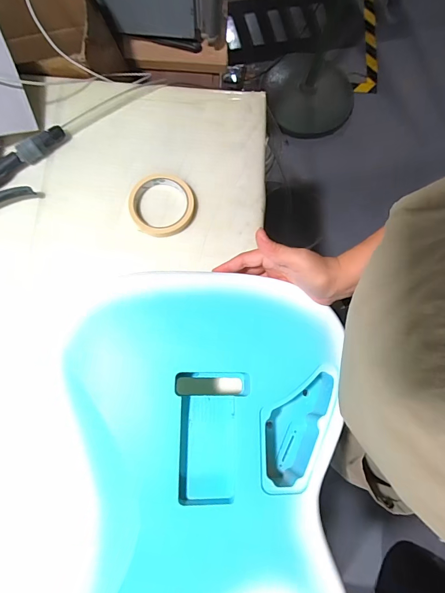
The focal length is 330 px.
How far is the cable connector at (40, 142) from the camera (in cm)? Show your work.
Opposite edges: (18, 158), (64, 131)
Physical size ~ 8.1 cm
Apparent size = sqrt((64 - 18)**2 + (158 - 131)**2) = 53 px
Depth = focal length * physical size / apparent size = 330 * 8.1 / 53 = 50.4 cm
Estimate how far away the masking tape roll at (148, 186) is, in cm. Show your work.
Opposite edges: (128, 205), (197, 205)
Physical size ~ 10.3 cm
Apparent size = 197 - 128 = 69 px
Depth = focal length * physical size / apparent size = 330 * 10.3 / 69 = 49.3 cm
